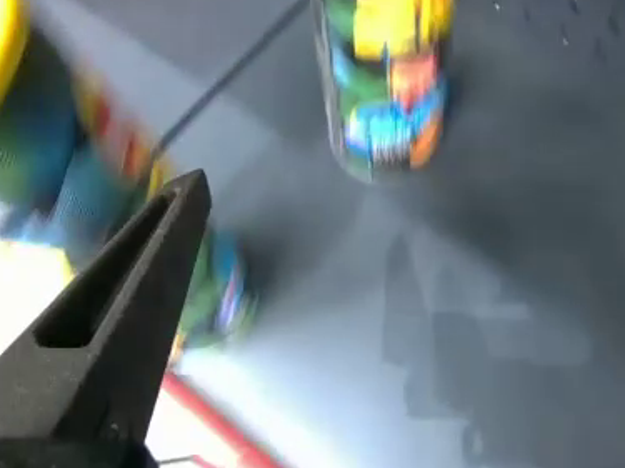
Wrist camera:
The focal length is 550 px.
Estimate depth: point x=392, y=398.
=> 0.269 metres
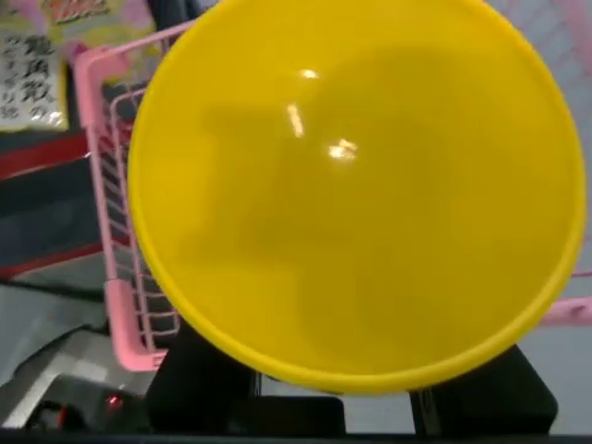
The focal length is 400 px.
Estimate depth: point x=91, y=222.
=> 0.989 metres
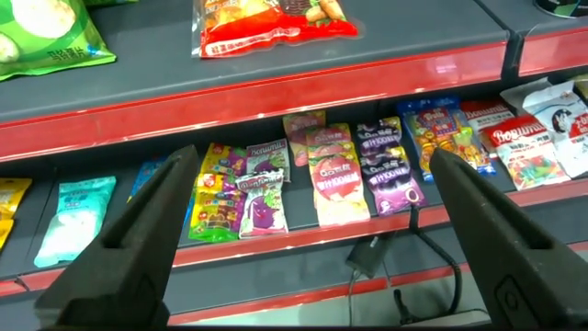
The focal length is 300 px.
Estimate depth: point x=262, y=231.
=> 0.651 metres
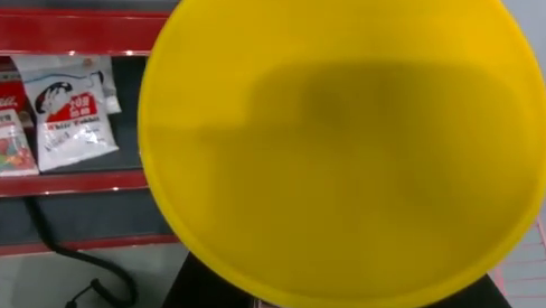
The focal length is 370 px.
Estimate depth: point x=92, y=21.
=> 0.335 metres
